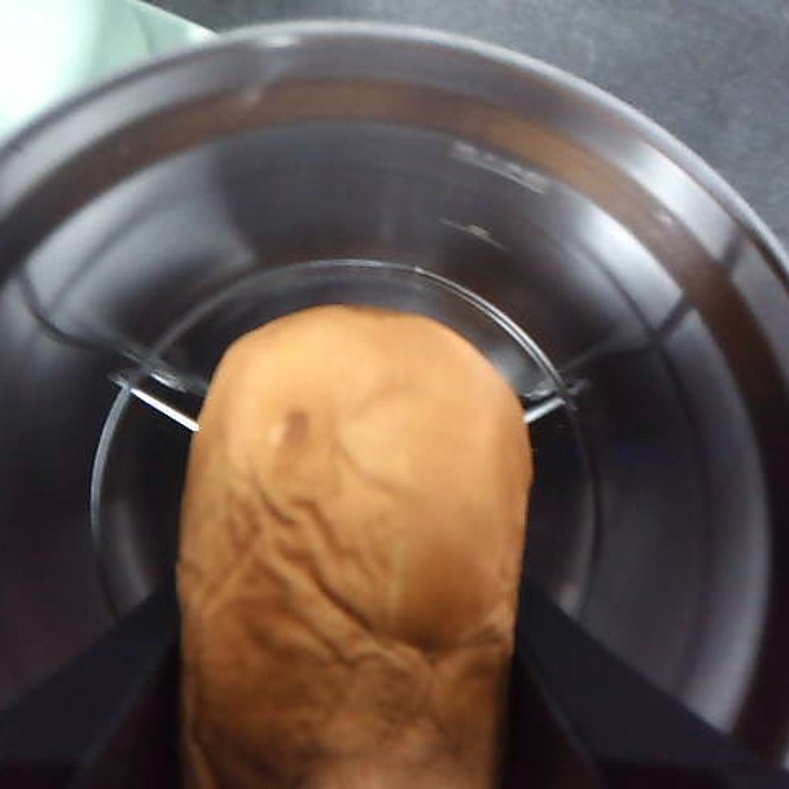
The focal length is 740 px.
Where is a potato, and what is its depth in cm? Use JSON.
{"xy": [350, 551], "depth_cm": 8.3}
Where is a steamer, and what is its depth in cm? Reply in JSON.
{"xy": [651, 196], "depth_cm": 9.7}
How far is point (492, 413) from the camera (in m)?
0.093
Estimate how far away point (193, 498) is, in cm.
9.5
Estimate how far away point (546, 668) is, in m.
0.082
